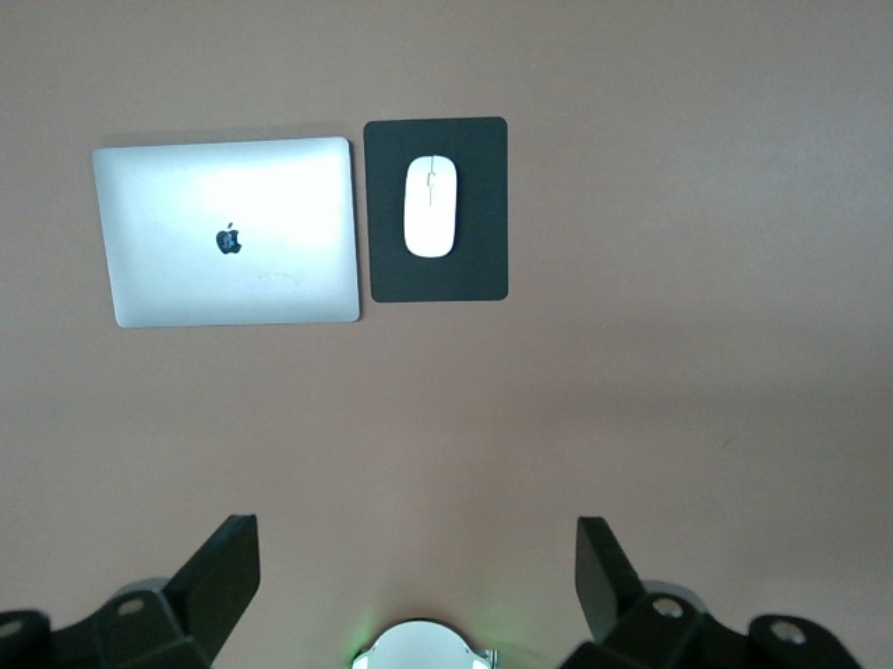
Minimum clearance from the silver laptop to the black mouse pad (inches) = 0.6
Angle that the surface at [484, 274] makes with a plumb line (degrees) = 89
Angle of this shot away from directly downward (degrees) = 10
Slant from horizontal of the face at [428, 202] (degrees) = 2
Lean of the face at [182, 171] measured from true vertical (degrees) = 88
